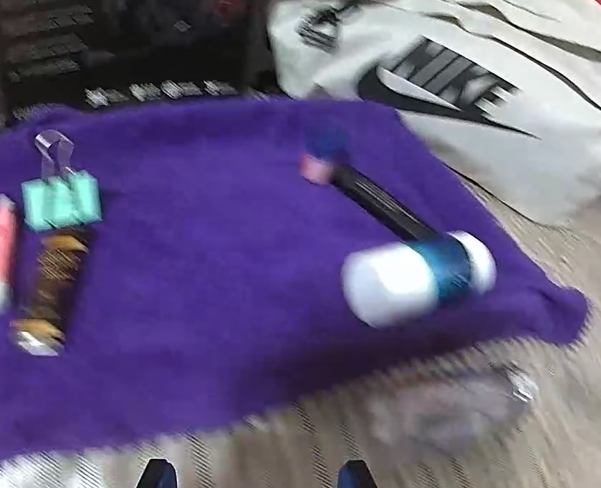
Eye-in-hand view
> Q: distance between the teal binder clip at (x=61, y=203) and the purple towel at (x=193, y=293)?
Approximately 100 millimetres
> From where this photo was taken, how far away is the teal binder clip at (x=61, y=203)?
Approximately 231 millimetres
> Depth-wise, the black remote at (x=382, y=203) or the brown bar at (x=53, y=285): which comes first?
The brown bar
> Would the purple towel at (x=193, y=293) be farther from the viewpoint than the spot at (x=370, y=16)?
No
> Distance, the brown bar at (x=53, y=285) to the spot at (x=370, y=16)?
Approximately 309 millimetres
